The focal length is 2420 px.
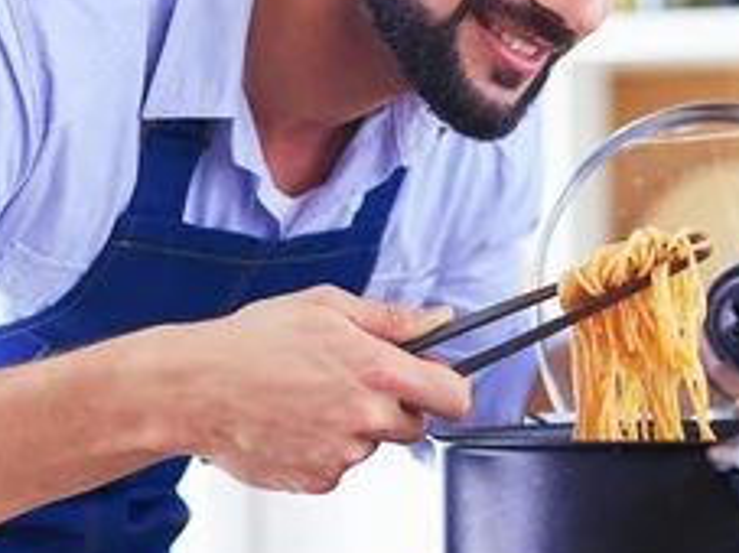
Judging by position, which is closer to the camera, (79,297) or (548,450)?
(548,450)

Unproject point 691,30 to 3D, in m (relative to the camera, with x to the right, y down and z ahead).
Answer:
(0.52, -0.40, 3.92)

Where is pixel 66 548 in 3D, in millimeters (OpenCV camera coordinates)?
(-245, 221, 1974)

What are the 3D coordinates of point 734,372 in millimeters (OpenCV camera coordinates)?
(265, 69, 1744)

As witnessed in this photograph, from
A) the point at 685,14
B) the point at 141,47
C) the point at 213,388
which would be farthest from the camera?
the point at 685,14

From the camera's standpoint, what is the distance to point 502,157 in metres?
2.31

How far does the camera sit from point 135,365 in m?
1.50

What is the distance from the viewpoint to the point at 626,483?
123cm

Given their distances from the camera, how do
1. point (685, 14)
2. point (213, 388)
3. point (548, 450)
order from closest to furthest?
point (548, 450)
point (213, 388)
point (685, 14)

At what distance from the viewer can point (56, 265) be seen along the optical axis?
1.93 m

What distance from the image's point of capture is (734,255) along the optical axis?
1.79m

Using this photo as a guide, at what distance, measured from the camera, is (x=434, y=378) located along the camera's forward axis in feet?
4.51

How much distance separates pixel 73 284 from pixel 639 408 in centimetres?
56

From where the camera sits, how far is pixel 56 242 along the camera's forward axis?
191cm

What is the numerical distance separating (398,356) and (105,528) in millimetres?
680

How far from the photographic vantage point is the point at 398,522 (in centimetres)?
402

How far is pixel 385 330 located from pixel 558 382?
1.97 feet

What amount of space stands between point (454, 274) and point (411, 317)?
0.89m

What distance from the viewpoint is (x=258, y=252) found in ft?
6.52

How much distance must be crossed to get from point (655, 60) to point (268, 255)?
217 centimetres

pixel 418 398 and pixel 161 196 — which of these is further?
pixel 161 196

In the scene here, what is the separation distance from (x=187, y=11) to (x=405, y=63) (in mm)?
210

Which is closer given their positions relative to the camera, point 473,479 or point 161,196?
point 473,479
